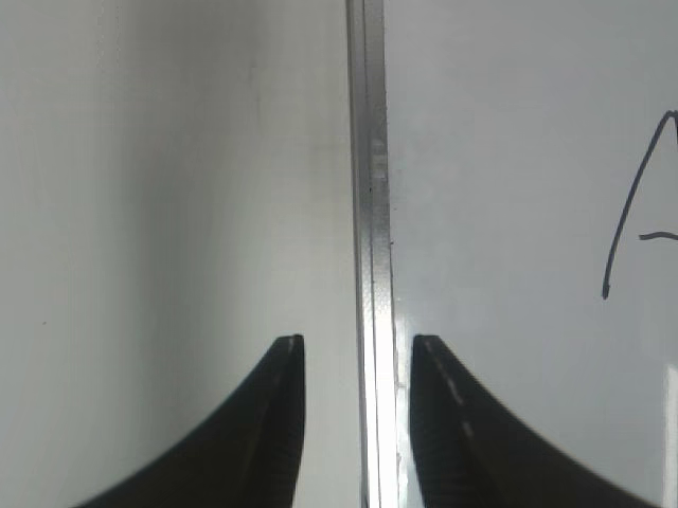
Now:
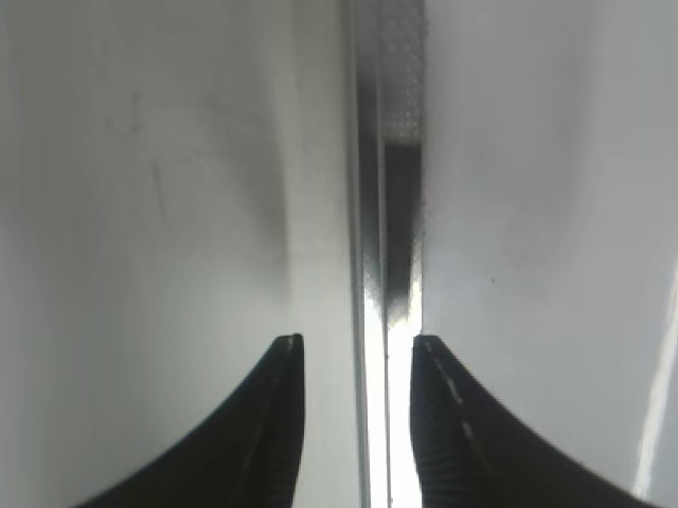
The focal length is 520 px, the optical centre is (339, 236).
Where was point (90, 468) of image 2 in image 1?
[205, 271]
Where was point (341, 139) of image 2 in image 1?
[348, 86]
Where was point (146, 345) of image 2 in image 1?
[245, 193]
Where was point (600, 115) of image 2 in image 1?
[467, 76]
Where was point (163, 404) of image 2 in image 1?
[250, 230]
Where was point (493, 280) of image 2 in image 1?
[424, 158]
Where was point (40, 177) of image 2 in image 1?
[206, 101]
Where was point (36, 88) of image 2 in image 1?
[211, 60]
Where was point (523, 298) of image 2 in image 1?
[441, 169]
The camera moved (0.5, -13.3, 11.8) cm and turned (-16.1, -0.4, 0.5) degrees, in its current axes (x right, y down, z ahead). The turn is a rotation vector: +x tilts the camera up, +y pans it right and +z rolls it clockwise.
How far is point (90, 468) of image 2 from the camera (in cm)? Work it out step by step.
Match in image 1: (205, 271)
Lens distortion: small
Corrected for the turn = (205, 271) rotated by (16.1, 0.4, -0.5) degrees = (206, 124)
Shift in y = 124 - 468 = -344 px
Pixels from centre = 124 - 236 = -112 px
Depth = (focal length × move down - pixels from centre × move ahead) / shift = (520 × (-13.3) - (-112) × 11.8) / (-344) = (-6916 - (-1321.6)) / (-344) = -5594.4 / (-344) = 16.3 cm
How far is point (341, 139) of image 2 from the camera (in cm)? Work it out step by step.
Match in image 1: (348, 86)
Lens distortion: small
Corrected for the turn = (348, 86) rotated by (16.1, 0.4, -0.5) degrees = (351, -91)
Shift in y = -91 - 139 = -230 px
Pixels from centre = -91 - 236 = -327 px
Depth = (focal length × move down - pixels from centre × move ahead) / shift = (520 × (-13.3) - (-327) × 11.8) / (-230) = (-6916 - (-3858.6)) / (-230) = -3057.4 / (-230) = 13.3 cm
